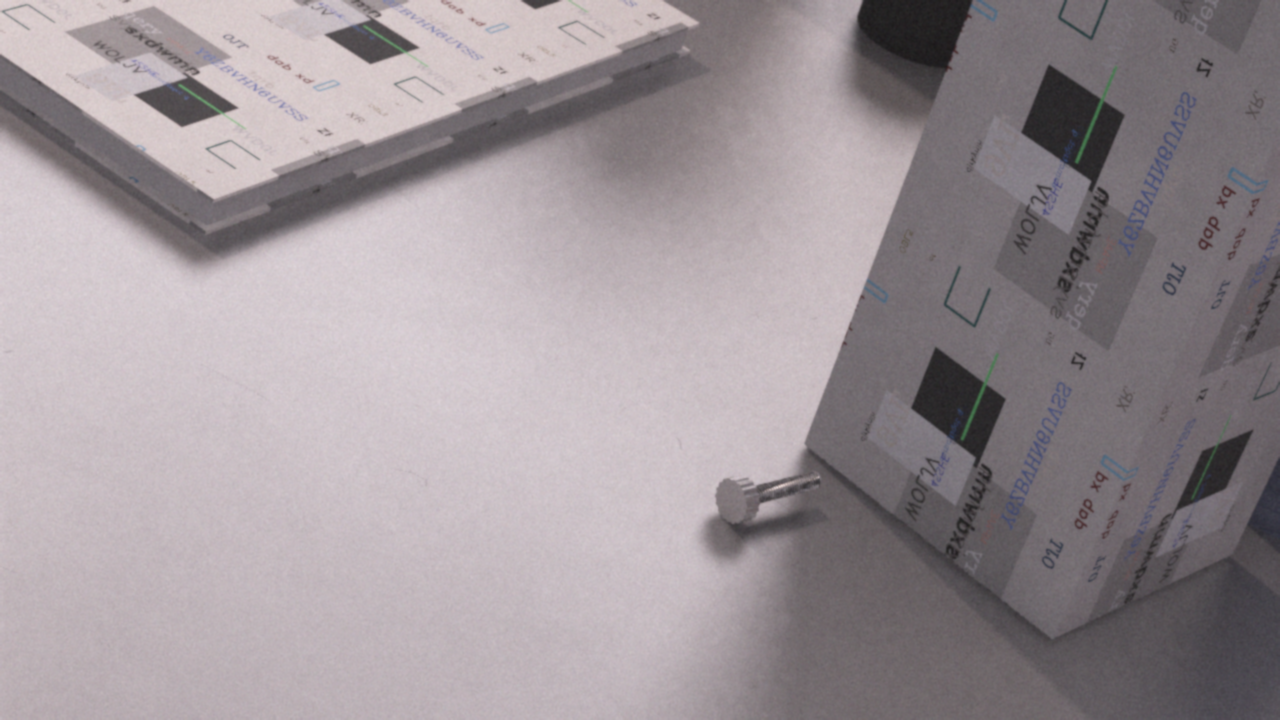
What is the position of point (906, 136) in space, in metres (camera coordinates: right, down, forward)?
(0.069, -0.058, 0.819)

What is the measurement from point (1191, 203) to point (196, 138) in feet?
0.742

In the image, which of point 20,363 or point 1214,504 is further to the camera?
point 1214,504

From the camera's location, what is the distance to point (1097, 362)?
619 millimetres

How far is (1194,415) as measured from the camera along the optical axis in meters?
0.628

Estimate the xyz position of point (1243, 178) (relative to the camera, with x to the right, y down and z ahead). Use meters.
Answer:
(0.113, -0.034, 0.587)

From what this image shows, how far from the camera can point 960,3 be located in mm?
849

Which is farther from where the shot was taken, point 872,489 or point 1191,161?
point 872,489

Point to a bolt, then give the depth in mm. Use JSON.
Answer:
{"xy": [749, 496], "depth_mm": 640}

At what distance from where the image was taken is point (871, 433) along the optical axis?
0.664 meters

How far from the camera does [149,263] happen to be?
66.5 cm

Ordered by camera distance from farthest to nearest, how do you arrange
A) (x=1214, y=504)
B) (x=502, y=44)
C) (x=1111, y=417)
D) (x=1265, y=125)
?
(x=502, y=44)
(x=1214, y=504)
(x=1111, y=417)
(x=1265, y=125)

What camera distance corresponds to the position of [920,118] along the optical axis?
830 mm

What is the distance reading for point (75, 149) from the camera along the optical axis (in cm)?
69.5

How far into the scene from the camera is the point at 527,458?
64.4 centimetres

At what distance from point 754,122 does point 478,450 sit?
188 millimetres

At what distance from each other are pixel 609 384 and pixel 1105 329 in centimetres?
11.6

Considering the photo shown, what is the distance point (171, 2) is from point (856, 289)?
0.176 m
